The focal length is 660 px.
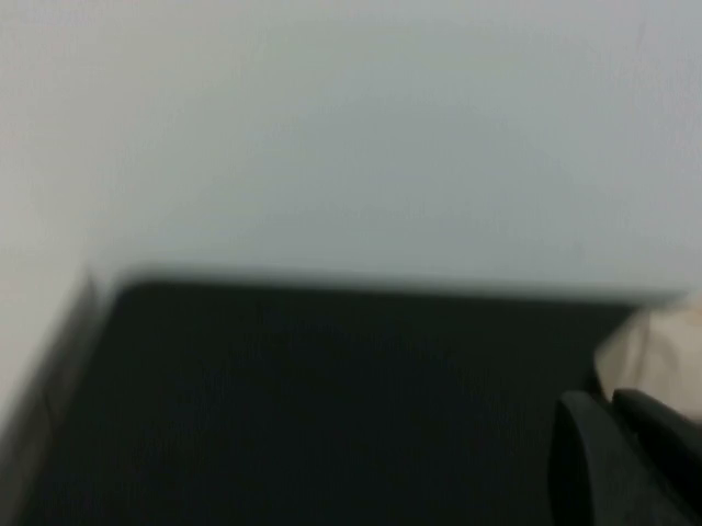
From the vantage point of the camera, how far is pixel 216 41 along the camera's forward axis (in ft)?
1.76

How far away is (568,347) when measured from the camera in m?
0.61

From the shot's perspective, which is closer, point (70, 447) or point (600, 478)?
point (600, 478)

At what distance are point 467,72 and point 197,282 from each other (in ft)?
1.05

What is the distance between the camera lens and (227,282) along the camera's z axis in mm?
657

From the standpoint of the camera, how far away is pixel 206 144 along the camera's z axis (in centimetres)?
59.1

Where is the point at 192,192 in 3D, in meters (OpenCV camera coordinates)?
(-0.144, -0.074, 0.620)

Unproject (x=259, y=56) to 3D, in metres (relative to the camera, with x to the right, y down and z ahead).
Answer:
(-0.072, -0.177, 0.546)

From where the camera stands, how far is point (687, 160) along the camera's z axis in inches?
24.19

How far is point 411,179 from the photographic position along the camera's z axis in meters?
0.62

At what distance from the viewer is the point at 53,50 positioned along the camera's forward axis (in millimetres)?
539

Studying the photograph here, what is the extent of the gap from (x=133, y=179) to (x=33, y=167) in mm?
87

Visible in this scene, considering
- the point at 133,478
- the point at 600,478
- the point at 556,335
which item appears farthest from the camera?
the point at 556,335

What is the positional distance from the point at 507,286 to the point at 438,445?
24.7 centimetres

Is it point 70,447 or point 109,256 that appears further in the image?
point 109,256

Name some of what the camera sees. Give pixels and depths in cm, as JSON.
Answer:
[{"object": "pencil case", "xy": [657, 346], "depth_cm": 51.9}]

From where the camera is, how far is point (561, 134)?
1.951ft

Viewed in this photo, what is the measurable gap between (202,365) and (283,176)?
187 mm
